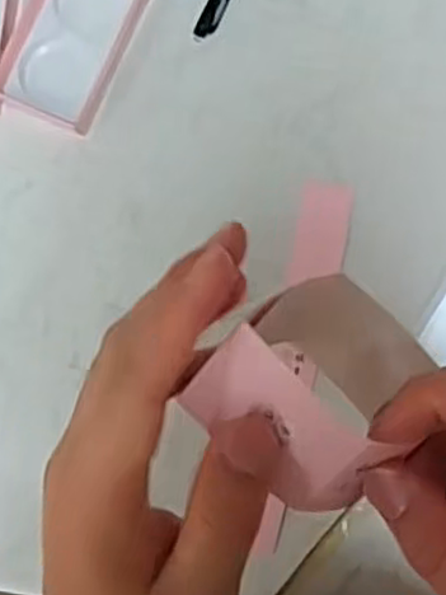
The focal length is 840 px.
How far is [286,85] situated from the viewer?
680 mm

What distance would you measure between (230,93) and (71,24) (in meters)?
0.14

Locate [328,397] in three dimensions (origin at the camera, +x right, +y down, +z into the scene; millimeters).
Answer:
(33, 31, 258)

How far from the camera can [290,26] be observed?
27.19 inches

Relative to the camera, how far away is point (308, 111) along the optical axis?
673mm

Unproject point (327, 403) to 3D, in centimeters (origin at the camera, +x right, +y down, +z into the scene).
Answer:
(3.2, 3.3, 25.7)

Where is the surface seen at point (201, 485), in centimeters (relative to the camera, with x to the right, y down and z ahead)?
(-0.6, 5.7, 25.5)

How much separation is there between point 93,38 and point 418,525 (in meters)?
0.55

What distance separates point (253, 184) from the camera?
65.6 centimetres

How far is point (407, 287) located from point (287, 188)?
0.389 feet

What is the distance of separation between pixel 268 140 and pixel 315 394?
1.437 ft

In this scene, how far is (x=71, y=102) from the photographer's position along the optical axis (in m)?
0.70

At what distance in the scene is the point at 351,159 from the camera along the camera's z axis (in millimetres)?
662

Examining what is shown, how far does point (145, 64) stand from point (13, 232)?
0.562 ft

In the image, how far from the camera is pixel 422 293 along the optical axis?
63.1 centimetres

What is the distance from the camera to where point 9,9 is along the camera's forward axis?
0.71 m

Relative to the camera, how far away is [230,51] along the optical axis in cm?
69.2
